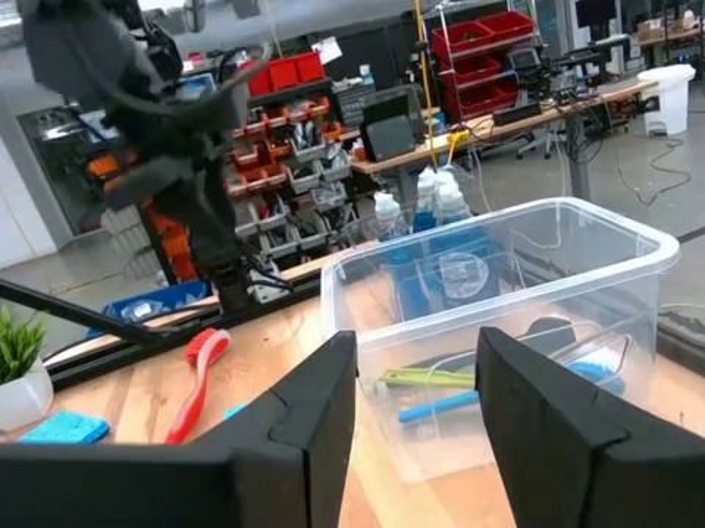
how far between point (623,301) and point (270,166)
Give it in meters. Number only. 2.17
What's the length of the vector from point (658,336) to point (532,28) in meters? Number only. 5.24
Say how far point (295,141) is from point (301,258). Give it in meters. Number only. 0.58
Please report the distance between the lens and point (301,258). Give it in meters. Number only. 2.41
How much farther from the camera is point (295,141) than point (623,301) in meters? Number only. 1.99
